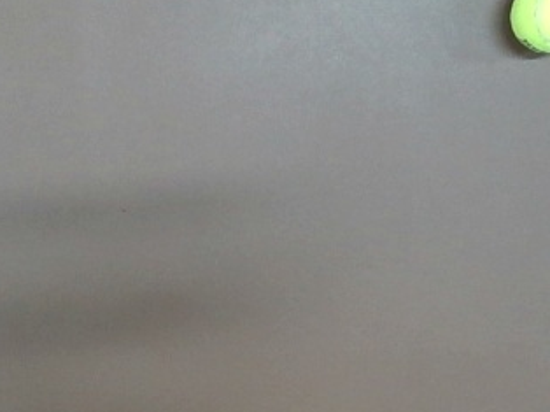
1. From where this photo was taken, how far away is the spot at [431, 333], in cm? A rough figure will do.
About 66 centimetres from the camera.
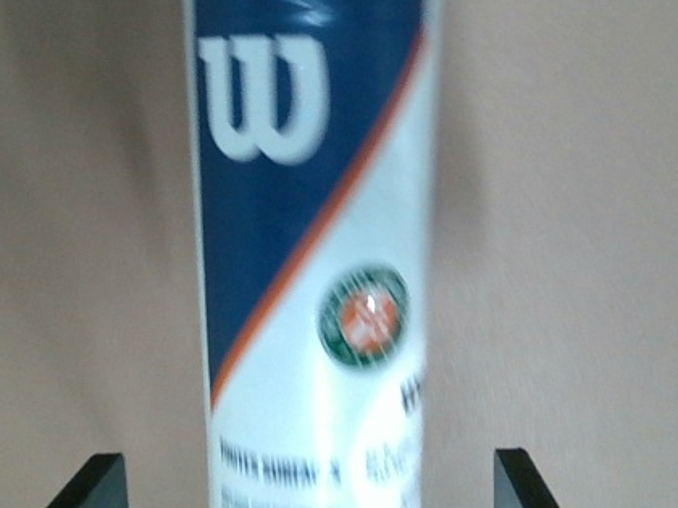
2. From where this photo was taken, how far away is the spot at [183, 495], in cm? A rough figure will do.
About 27 centimetres from the camera.
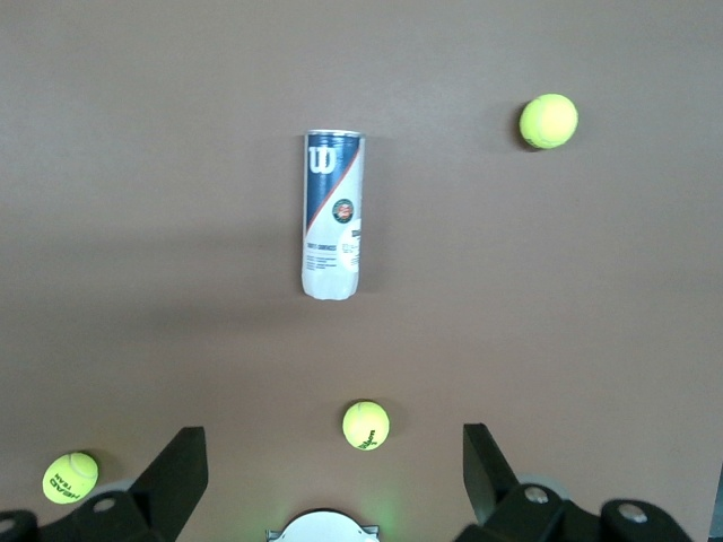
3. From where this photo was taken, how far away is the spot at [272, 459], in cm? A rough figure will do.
About 69 centimetres from the camera.
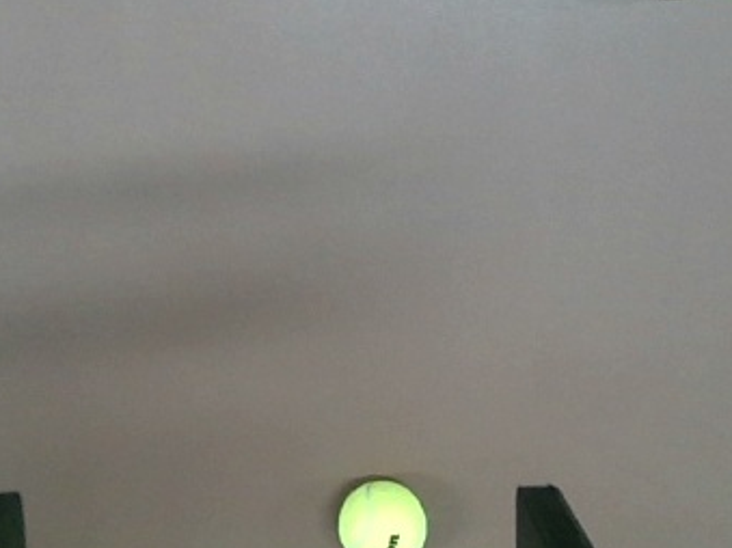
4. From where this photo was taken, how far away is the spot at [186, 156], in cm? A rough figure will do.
About 62 centimetres from the camera.
